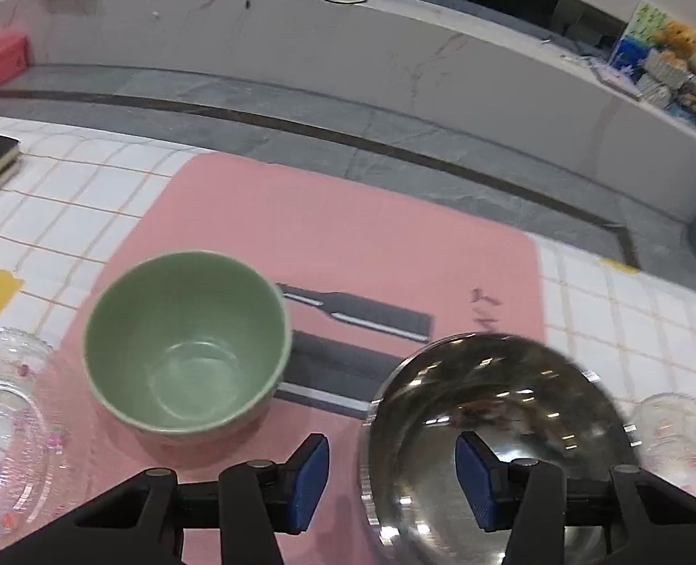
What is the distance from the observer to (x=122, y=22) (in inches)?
48.81

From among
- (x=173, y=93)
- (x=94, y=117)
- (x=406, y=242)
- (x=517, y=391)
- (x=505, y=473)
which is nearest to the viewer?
(x=505, y=473)

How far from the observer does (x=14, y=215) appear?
12.01 inches

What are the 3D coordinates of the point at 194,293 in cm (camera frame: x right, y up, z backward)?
(-8.2, -0.4, -23.8)

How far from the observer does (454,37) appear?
1135mm

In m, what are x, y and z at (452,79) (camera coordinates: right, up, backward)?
(0.285, 0.593, -1.228)

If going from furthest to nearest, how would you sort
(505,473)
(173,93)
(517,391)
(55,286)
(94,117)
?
(173,93) > (94,117) > (55,286) > (517,391) > (505,473)

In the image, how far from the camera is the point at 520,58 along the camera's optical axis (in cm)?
113.0

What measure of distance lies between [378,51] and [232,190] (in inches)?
41.74

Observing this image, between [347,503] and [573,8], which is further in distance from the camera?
[573,8]

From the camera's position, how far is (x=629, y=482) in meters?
0.078

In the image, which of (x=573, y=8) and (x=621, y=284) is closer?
(x=621, y=284)

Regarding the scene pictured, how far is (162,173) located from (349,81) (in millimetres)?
1084

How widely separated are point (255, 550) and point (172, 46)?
5.174 ft

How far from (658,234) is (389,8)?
3.482 ft

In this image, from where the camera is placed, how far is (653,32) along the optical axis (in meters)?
1.098

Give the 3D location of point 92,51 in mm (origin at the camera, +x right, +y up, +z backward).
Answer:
(-919, 840, -1322)

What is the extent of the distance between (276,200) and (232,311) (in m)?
0.138

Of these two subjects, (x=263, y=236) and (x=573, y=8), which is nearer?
(x=263, y=236)

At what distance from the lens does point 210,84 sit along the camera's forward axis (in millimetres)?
1322

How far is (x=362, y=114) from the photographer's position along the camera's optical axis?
131.4 centimetres

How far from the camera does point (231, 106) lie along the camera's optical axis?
124.5cm

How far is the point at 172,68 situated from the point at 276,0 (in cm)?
43.1
